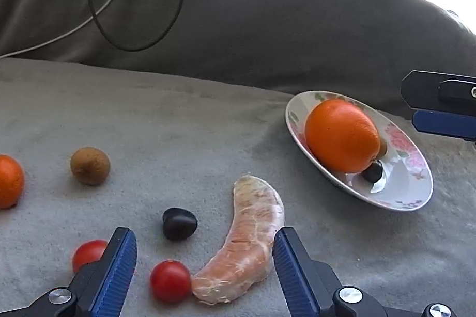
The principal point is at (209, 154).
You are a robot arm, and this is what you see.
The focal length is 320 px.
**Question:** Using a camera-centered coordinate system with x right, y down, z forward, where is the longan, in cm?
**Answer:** -8.1, 0.9, 21.1

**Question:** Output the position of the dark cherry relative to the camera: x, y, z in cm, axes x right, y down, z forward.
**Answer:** -1.7, 4.6, 20.3

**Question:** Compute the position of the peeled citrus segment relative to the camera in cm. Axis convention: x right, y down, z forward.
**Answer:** 2.8, 5.7, 19.5

